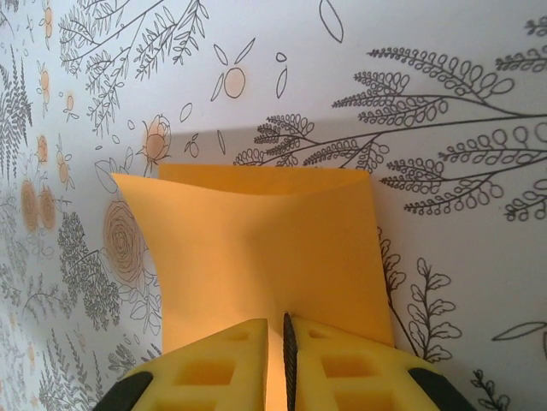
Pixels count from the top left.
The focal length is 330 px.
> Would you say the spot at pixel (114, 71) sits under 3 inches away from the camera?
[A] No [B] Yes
[A]
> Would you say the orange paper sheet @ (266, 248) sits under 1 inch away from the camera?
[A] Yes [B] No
[B]
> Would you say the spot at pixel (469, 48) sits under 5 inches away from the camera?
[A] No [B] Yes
[B]
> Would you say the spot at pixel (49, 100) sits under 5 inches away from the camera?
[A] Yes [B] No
[B]
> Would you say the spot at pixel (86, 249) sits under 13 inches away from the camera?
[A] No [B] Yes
[B]
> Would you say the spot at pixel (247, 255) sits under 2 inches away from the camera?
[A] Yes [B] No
[B]
